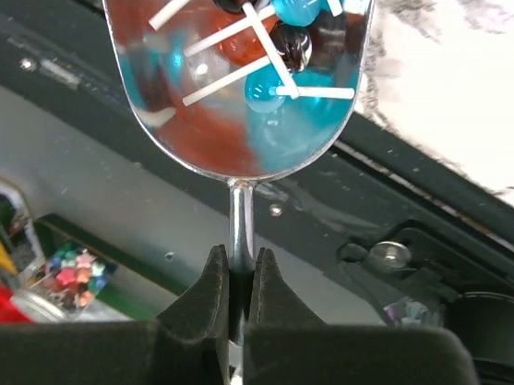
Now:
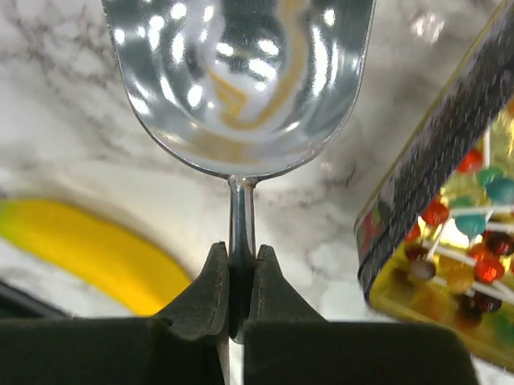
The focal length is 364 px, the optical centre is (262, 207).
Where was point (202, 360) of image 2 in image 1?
on the gripper
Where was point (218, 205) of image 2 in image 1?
out of view
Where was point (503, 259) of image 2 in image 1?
out of view
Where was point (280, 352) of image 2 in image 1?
on the gripper
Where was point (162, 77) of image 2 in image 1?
moved
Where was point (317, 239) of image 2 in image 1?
out of view
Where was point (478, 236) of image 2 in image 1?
out of view
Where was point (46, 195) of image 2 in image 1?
out of view
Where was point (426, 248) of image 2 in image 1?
out of view
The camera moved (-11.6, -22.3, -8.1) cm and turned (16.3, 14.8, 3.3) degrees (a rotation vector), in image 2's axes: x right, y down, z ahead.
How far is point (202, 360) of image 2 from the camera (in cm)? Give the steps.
Same point in image 1: it moves with the camera, so can't triangulate
Estimated depth ~ 4.8 cm
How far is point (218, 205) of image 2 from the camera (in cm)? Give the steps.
Same point in image 1: out of view, so can't triangulate
Estimated depth ~ 21.2 cm
